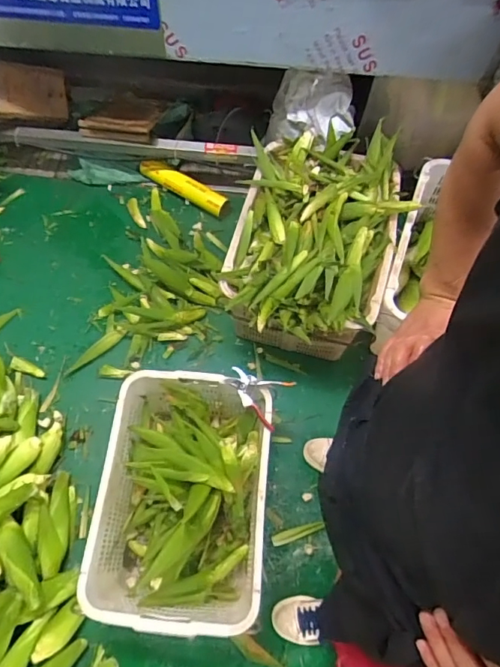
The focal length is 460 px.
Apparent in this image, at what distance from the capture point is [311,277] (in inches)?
52.29

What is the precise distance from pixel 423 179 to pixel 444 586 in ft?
4.665

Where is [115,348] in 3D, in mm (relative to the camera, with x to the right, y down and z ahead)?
(-510, 56, 1724)

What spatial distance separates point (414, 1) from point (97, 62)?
1.221 m

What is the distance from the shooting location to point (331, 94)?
4.971 feet

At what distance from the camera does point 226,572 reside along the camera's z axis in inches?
50.06

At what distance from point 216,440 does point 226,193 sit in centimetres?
107.2

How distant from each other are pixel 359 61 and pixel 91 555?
1551 millimetres

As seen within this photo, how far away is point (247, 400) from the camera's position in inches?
50.52

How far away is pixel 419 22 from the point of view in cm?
120.3

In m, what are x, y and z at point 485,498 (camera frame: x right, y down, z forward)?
(0.180, 0.126, 0.361)

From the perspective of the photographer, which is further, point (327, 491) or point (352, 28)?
point (352, 28)

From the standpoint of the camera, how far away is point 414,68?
1382 mm

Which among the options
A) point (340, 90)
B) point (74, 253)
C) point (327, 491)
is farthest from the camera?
point (74, 253)

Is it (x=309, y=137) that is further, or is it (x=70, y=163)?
(x=70, y=163)

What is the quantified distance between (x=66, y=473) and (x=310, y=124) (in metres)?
1.438

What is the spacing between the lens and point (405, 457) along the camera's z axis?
0.446m

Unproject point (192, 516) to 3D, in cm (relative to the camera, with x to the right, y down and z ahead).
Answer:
(-14.3, 45.0, 114.2)

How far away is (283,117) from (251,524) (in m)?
1.370

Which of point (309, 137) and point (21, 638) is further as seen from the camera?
point (309, 137)

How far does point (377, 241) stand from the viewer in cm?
147.4

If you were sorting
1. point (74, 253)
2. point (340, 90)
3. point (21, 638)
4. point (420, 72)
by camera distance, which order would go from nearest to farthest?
point (21, 638), point (420, 72), point (340, 90), point (74, 253)

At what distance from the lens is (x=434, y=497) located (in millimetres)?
404
